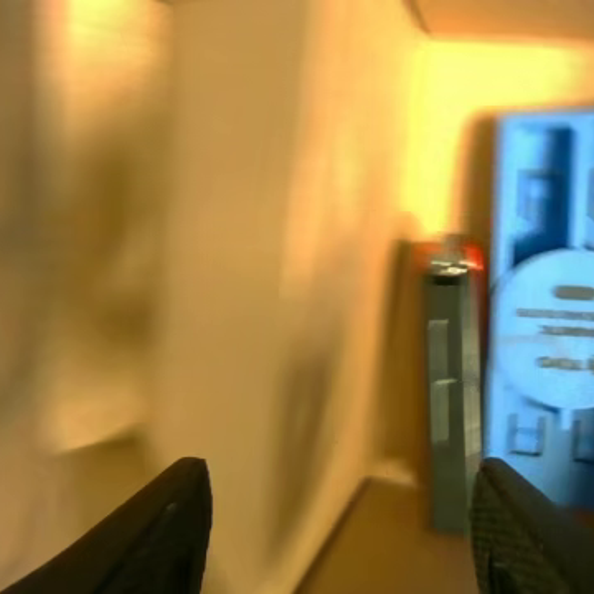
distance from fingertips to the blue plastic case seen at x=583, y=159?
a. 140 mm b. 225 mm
a
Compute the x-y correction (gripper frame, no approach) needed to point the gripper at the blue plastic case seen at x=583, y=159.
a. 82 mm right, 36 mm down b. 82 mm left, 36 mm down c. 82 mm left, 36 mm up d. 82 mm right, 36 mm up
d
